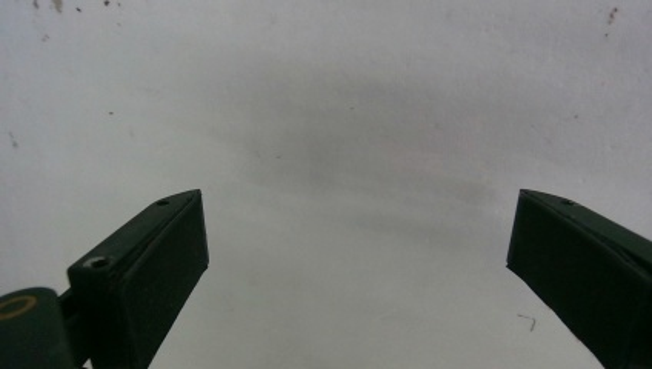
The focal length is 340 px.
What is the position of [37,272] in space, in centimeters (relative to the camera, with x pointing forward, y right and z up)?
(17.3, -15.0, -4.6)

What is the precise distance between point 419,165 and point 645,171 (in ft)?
0.231

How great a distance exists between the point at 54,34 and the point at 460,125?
6.42 inches

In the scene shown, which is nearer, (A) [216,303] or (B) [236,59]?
(B) [236,59]

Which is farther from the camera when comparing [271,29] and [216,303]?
[216,303]

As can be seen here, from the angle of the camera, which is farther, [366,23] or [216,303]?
[216,303]

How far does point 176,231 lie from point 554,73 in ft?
0.390

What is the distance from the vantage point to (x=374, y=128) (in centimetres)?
12.0

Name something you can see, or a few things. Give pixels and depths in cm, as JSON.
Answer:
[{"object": "white sheet", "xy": [346, 116], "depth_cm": 12.0}]

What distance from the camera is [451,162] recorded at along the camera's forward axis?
118 mm

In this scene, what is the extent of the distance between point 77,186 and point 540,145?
0.191 meters

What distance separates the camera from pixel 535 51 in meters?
0.104

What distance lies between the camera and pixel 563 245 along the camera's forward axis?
73 millimetres

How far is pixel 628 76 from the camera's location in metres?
0.101

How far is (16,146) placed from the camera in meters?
0.155

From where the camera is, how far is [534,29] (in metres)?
0.102

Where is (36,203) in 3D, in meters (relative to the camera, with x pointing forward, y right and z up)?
(0.161, -0.141, -0.010)

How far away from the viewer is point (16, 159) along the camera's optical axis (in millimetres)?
157
